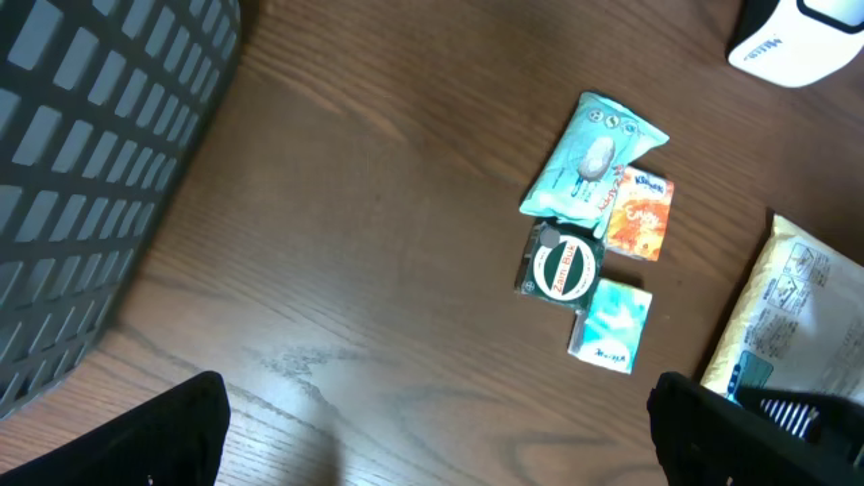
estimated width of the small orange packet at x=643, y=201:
0.051 m
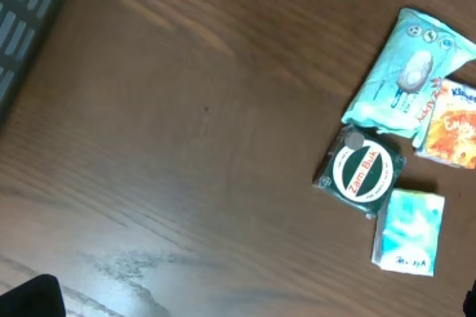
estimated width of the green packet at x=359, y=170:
0.067 m
